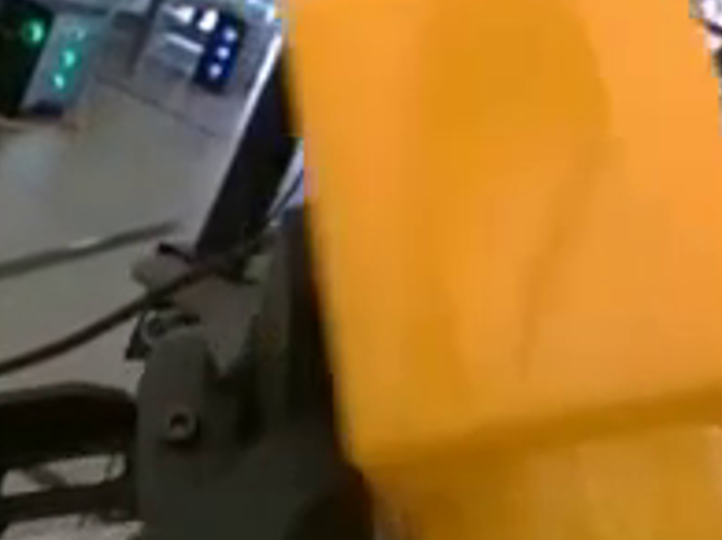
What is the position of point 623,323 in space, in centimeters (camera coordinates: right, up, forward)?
(1.9, -0.4, 8.5)

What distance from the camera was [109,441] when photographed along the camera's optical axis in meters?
0.20

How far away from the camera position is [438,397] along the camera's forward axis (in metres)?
0.09

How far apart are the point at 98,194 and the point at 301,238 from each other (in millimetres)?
4561

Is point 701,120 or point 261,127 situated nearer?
point 701,120

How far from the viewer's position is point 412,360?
86mm

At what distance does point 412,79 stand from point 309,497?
0.03m

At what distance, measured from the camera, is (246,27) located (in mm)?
5871

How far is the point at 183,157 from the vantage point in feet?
17.95

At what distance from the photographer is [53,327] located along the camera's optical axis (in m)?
3.33

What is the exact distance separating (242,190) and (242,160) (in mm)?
25

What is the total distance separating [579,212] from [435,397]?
0.69 inches

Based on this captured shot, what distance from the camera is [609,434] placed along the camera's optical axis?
0.282 feet

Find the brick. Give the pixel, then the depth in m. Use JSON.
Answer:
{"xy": [557, 345], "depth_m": 0.085}

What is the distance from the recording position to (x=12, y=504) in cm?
20.1

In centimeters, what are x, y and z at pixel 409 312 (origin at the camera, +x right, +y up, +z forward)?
(0.4, -0.3, 8.7)
